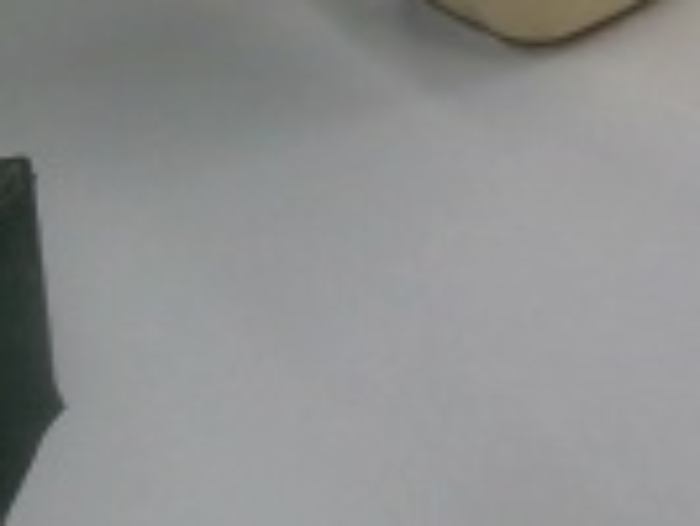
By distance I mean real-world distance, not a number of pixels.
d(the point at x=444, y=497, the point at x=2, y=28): 11 inches
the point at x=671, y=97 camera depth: 13 inches
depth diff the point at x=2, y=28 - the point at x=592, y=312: 7 inches
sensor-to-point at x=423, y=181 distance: 12 inches
